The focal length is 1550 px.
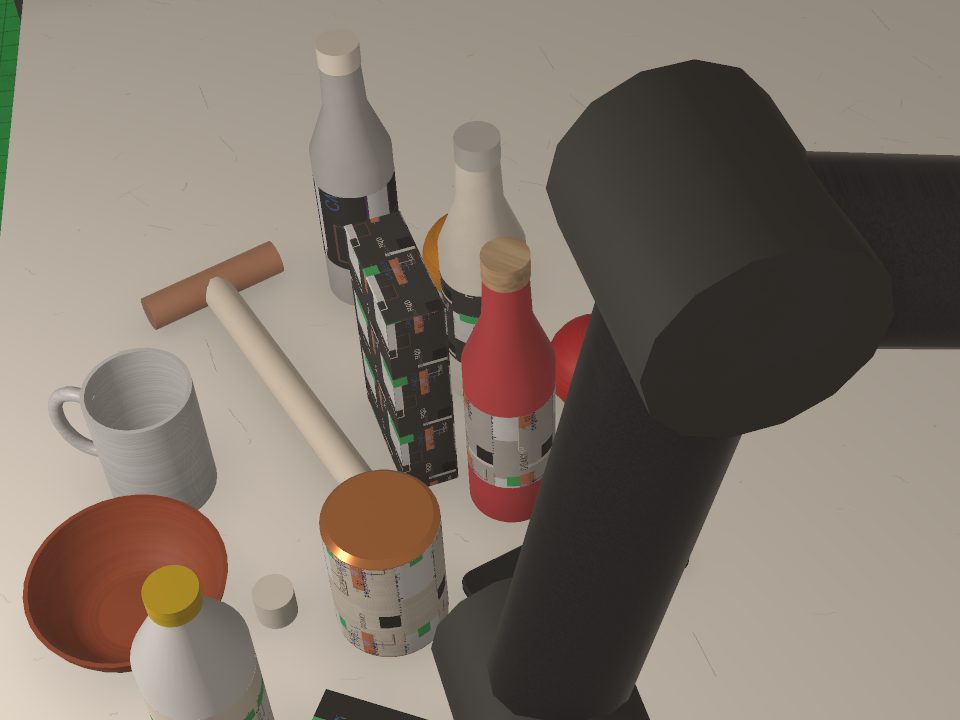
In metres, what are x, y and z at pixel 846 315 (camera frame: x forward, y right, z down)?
(0.555, 0.132, -0.016)

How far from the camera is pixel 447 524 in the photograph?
1.064m

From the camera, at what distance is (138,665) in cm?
83.3

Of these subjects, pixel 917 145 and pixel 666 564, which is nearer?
pixel 666 564

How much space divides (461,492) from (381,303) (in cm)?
18.3

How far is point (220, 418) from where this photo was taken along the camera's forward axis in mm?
1133

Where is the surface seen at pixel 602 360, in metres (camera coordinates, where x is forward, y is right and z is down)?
(0.607, 0.048, 0.000)

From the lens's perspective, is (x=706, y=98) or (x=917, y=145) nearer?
(x=706, y=98)

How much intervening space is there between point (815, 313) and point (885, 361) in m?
0.625

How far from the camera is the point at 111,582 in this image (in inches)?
40.82

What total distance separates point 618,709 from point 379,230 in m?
0.371

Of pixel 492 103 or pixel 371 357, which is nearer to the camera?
pixel 371 357

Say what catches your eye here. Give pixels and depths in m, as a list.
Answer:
- box [403,347]: 0.969 m

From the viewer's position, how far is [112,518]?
103.6 centimetres

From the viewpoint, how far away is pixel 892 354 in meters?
1.151

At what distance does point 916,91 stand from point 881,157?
0.810 m

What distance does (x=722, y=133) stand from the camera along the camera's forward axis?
0.560 meters

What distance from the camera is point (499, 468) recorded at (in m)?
1.018
